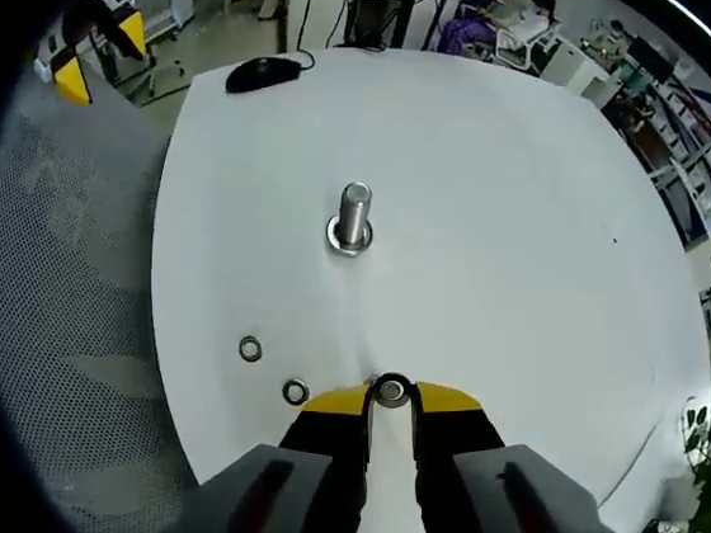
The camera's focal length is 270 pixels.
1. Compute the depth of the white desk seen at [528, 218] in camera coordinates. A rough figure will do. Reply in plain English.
Maybe 0.26 m.
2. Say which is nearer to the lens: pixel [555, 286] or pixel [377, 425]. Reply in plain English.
Pixel [377, 425] is nearer the lens.
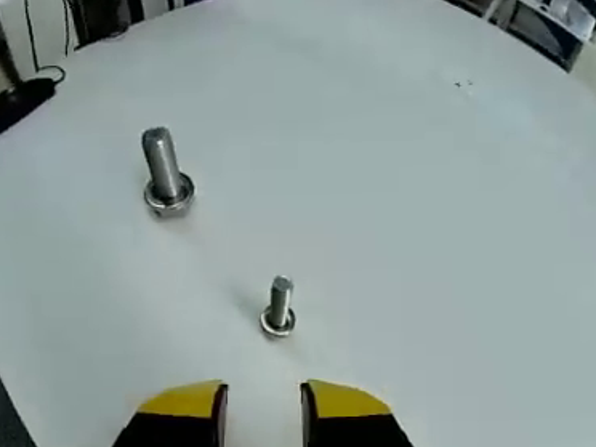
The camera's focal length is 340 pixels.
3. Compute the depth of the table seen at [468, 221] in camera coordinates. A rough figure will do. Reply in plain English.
Maybe 0.27 m.
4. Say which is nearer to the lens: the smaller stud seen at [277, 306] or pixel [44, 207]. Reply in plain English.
The smaller stud seen at [277, 306] is nearer the lens.
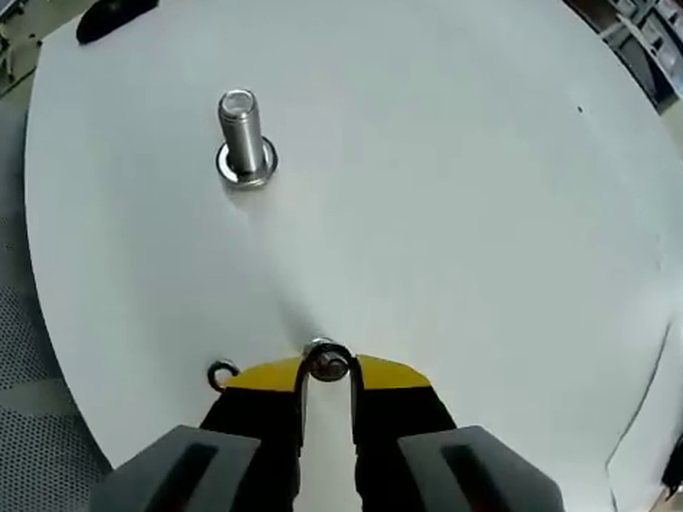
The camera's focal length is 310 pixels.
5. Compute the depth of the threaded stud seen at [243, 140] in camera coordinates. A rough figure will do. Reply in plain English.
Maybe 0.14 m.
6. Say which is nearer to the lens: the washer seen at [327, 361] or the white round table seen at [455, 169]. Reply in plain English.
The washer is nearer the lens.
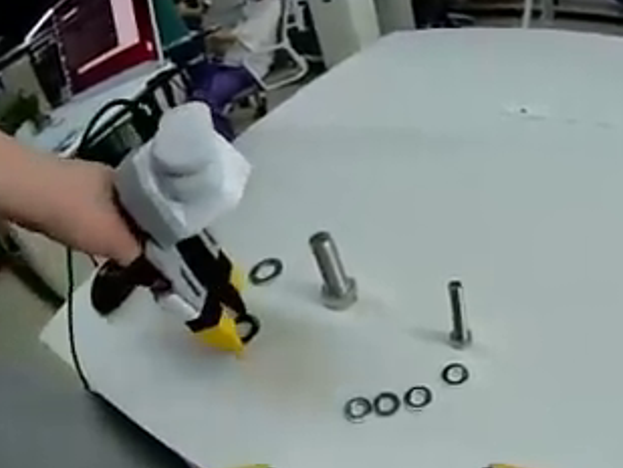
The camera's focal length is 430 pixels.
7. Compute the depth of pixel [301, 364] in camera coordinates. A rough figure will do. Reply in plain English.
Maybe 0.33 m.
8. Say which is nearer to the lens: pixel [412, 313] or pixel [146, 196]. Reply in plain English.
Pixel [146, 196] is nearer the lens.
